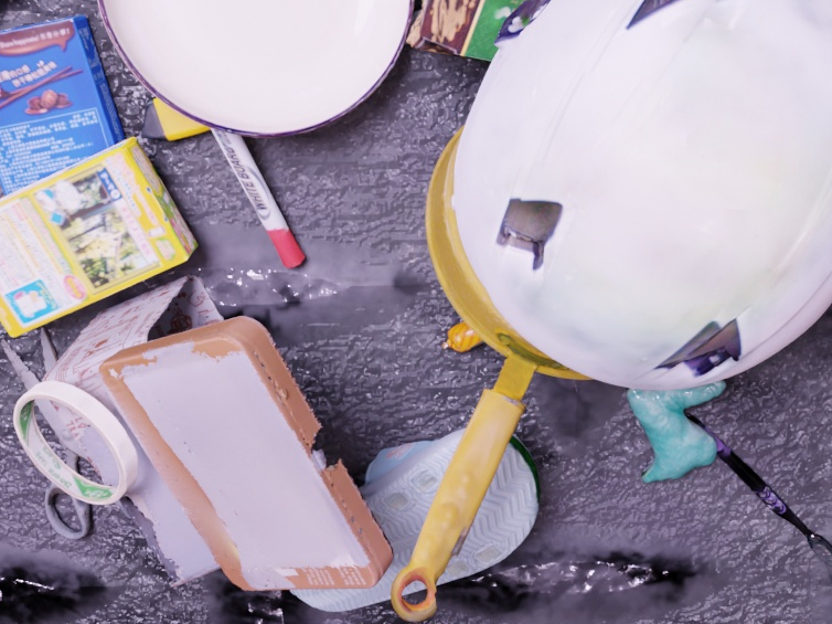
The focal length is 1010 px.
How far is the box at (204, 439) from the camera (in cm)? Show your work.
Endpoints: (186, 275), (363, 587)
Actual span ≈ 23.0 cm
Apparent span = √((363 - 186)² + (587 - 275)²) = 359 px
Depth = focal length × actual span / apparent span = 1010 × 23.0 / 359 = 64.7 cm
